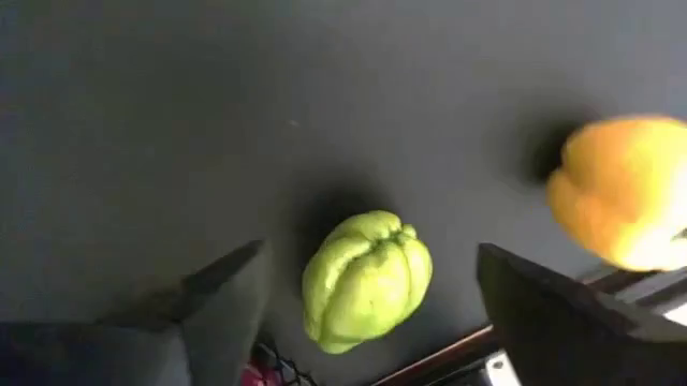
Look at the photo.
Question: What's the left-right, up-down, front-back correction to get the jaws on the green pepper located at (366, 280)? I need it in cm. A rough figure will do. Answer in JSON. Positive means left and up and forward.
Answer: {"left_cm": 0, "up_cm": -3, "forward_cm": 3}

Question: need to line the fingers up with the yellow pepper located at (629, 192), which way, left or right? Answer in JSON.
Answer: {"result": "right"}

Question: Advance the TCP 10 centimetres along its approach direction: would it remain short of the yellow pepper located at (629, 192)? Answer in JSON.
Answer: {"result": false}

